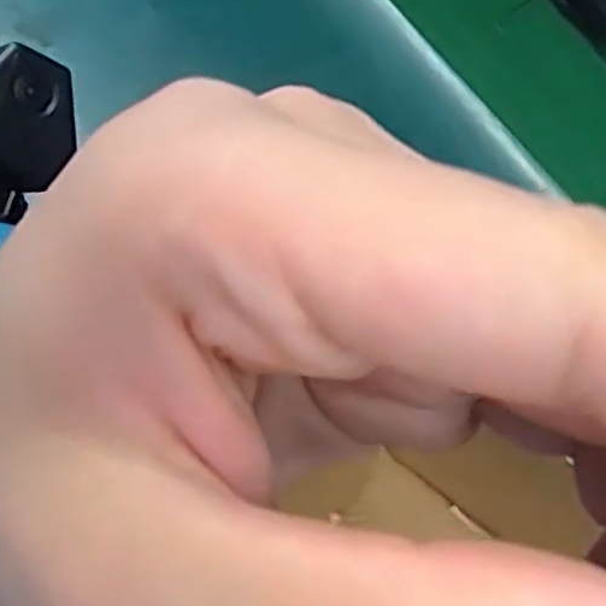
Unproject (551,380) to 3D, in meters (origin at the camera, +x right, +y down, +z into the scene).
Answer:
(0.020, 0.006, 0.073)

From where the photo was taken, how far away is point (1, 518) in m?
0.091

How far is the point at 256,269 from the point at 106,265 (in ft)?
0.051

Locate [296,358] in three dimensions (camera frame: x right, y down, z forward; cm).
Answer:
(-0.1, 0.5, 8.4)

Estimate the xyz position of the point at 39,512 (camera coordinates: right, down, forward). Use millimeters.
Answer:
(-28, 22, 89)

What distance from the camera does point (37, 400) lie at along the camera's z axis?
9.0 cm

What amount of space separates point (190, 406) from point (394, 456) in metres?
0.256

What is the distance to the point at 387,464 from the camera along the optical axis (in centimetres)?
33.8

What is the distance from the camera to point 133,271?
0.081 metres

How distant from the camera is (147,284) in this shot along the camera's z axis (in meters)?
0.081

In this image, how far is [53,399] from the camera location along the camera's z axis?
3.52 inches

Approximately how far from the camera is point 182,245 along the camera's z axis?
7.7cm

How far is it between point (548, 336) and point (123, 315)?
0.129ft

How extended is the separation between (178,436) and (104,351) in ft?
0.040

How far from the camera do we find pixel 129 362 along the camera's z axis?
0.282ft

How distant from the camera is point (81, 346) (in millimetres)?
87

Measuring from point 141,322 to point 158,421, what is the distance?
1.2 centimetres
